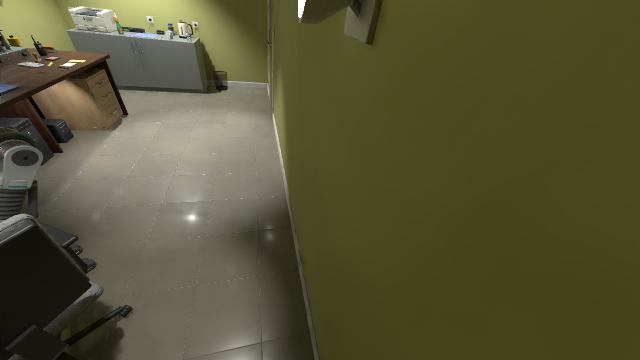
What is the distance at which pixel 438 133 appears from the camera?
33.8 cm

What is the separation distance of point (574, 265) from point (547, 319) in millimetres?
64

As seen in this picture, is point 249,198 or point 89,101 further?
point 89,101

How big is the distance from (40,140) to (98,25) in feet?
7.245

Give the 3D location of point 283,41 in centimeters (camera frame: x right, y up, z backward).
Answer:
(-32.2, 122.1, -199.0)

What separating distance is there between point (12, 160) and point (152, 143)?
1.817 meters

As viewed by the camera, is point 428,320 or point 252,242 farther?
point 252,242

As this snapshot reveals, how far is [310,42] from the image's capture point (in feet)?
3.479

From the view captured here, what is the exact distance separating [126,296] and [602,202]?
199.1 cm

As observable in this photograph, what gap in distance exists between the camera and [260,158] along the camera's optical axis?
8.899 feet

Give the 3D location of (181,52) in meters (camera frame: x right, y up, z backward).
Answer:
(-2.196, 2.021, -3.579)

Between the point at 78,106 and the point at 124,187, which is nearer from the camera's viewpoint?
the point at 124,187

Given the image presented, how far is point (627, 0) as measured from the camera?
162 millimetres

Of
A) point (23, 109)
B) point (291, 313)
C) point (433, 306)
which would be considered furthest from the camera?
point (23, 109)

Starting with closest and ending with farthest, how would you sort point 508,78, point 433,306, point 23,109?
1. point 508,78
2. point 433,306
3. point 23,109

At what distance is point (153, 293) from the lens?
55.93 inches

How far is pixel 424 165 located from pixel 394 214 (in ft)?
0.432

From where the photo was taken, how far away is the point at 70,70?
2142 mm

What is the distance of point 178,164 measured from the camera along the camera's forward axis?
2.432 m

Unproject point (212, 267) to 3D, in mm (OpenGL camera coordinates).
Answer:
(-761, -620, -1599)

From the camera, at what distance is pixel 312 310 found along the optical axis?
1.324 metres

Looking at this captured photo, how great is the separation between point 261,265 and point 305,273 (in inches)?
14.70

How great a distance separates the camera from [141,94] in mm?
3700
